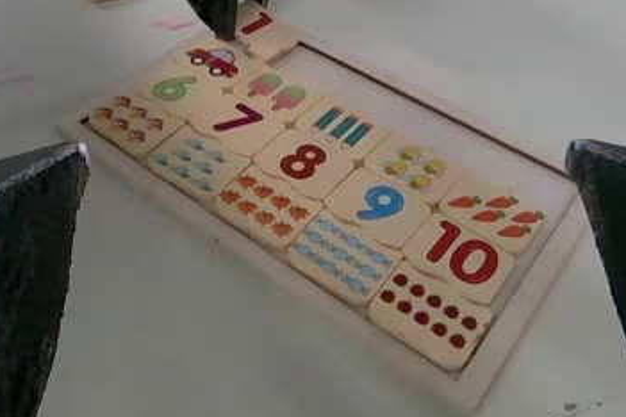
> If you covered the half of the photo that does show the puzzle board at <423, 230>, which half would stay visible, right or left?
left
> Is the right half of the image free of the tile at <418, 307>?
no
